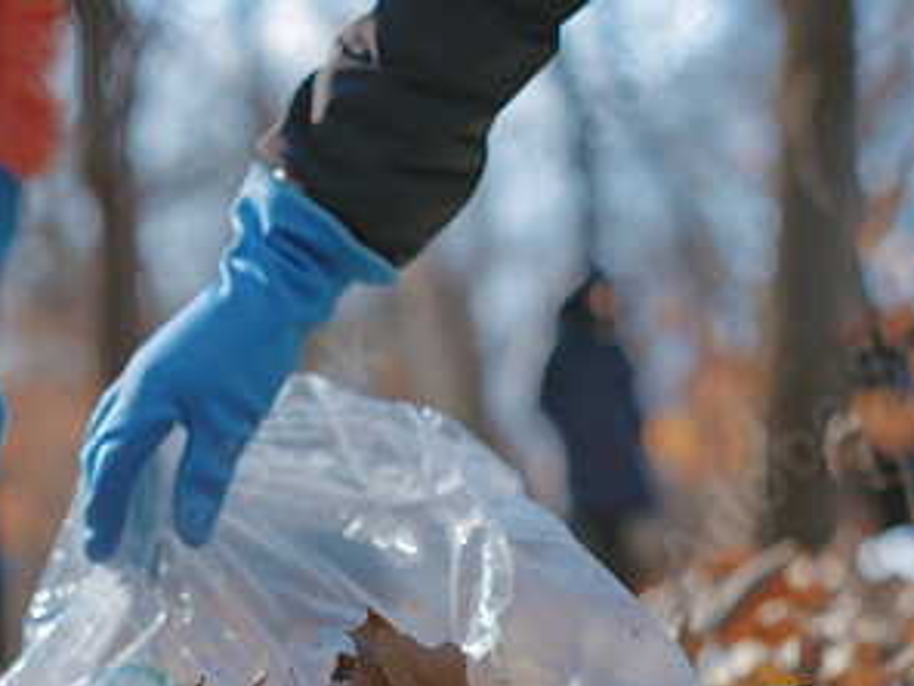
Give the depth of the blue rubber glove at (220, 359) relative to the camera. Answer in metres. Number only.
1.201
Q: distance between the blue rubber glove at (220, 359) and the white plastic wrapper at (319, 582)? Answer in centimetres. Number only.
16.5
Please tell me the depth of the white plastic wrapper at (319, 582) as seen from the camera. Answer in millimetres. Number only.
1125
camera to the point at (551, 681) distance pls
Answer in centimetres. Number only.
103.3
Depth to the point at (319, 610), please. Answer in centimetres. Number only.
111.6
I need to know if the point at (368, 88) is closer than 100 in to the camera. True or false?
True.
